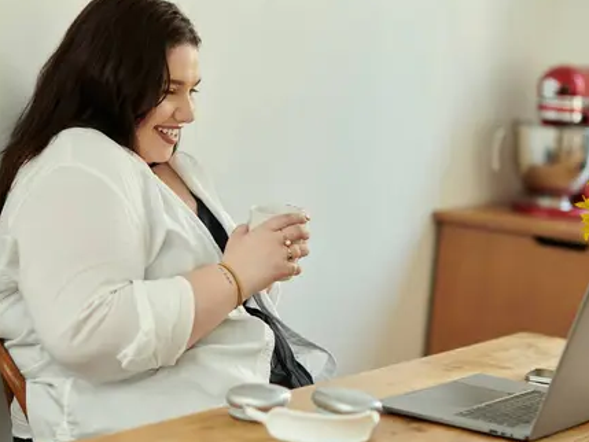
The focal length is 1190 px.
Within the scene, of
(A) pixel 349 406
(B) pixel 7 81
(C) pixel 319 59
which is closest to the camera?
(A) pixel 349 406

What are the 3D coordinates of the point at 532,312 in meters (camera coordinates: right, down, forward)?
(0.64, 0.25, 3.22)

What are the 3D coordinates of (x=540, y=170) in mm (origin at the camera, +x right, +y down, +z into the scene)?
(685, -140, 3324)

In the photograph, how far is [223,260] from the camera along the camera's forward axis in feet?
6.27

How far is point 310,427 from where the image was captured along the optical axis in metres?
1.41

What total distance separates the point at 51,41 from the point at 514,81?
175 centimetres

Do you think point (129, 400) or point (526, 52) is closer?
point (129, 400)

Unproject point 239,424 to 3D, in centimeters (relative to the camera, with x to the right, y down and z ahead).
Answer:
(-7, 25, 147)

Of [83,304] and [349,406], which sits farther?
[83,304]

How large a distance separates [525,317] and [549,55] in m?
0.88

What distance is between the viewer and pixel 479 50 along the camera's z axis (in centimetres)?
333

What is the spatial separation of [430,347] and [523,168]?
0.57 m

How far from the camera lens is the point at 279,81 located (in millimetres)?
2669

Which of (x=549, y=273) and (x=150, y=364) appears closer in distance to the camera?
(x=150, y=364)

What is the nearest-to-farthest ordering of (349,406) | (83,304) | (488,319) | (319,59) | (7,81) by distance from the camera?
(349,406)
(83,304)
(7,81)
(319,59)
(488,319)

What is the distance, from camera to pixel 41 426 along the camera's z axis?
6.22 ft

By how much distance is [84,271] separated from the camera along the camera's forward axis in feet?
5.71

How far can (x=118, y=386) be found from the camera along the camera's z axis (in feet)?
6.23

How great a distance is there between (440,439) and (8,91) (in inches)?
40.8

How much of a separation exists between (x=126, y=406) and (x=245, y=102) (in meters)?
0.91

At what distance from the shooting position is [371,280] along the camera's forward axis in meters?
3.08

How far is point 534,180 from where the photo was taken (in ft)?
11.0

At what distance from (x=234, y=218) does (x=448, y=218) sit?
2.87 ft
